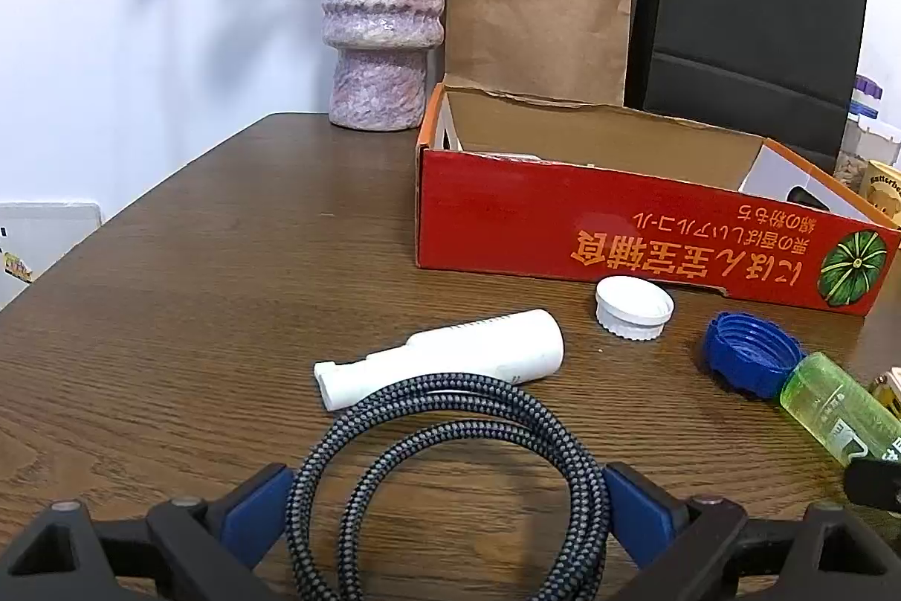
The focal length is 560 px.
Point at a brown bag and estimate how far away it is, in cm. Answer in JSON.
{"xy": [534, 2], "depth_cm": 51.0}
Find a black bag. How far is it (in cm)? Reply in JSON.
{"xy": [754, 10], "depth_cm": 43.9}
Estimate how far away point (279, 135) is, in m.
0.541
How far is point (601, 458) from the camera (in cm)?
19.8
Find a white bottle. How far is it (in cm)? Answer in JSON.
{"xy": [445, 352], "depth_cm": 20.4}
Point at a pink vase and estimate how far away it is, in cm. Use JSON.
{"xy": [382, 24], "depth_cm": 48.4}
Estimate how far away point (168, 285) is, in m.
0.277
